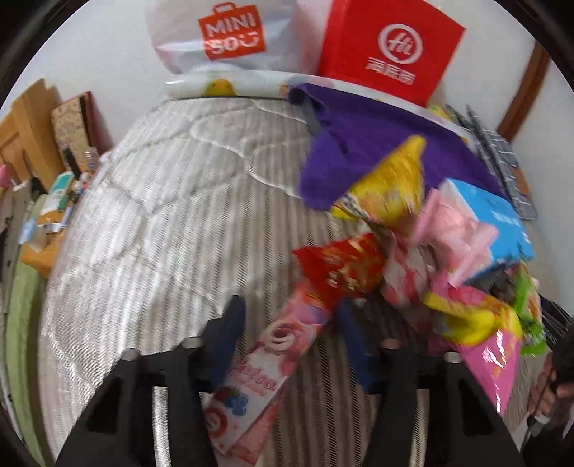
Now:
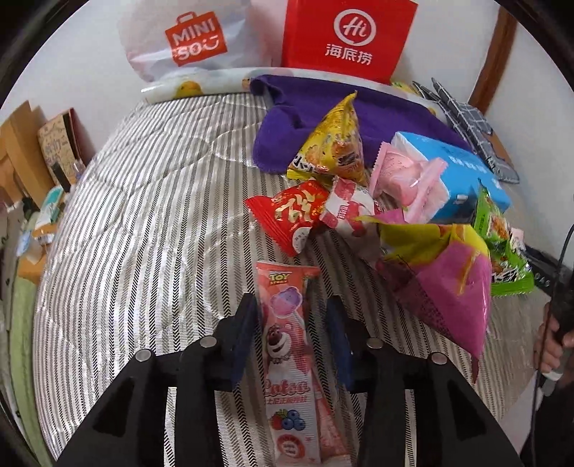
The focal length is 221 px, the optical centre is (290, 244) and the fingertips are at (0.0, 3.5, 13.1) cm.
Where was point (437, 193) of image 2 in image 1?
[482, 258]
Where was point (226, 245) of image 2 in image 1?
[270, 298]
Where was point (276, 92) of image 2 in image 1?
[318, 106]
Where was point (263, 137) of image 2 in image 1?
[311, 166]
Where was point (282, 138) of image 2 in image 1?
[332, 171]
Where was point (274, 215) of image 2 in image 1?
[327, 277]
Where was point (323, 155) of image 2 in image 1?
[385, 210]
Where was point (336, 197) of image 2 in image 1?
[394, 264]
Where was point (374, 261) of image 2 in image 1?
[415, 321]
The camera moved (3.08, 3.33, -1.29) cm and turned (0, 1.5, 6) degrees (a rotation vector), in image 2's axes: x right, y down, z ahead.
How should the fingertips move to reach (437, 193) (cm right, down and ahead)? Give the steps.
Match in image 1: (482, 258)
Lens distortion: too large to triangulate
Depth ≈ 13.6 cm
Right of the camera ≈ 11.0 cm
Down from the camera ≈ -3.8 cm
From the fingertips = (right, down, depth) - fingertips = (11.0, -3.8, 13.6) - (0.0, 3.5, 13.1) = (11.0, -7.3, 0.5) cm
Would closing now pinch that exact spot? no
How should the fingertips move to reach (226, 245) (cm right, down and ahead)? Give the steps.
Match in image 1: (270, 298)
Lens distortion: small
Without the rotation = (270, 298) rotated by (0, -1.5, -6) degrees = (270, 300)
Disparity in y = 300 - 245 = 55 px
Pixels from centre = 300 - 244 = 56 px
Depth = (focal length · move down - pixels from centre · move ahead) / disparity = (221 · 3.33 - 56 · (-1.29)) / 55 = (735.93 - (-72.24)) / 55 = 808.17 / 55 = 14.7 cm
Right of the camera ≈ -4.4 cm
Down from the camera ≈ 0.0 cm
From the fingertips = (right, down, depth) - fingertips = (-4.4, 0.0, 14.7) - (0.0, 3.5, 13.1) = (-4.4, -3.5, 1.6) cm
Would closing now pinch that exact spot? no
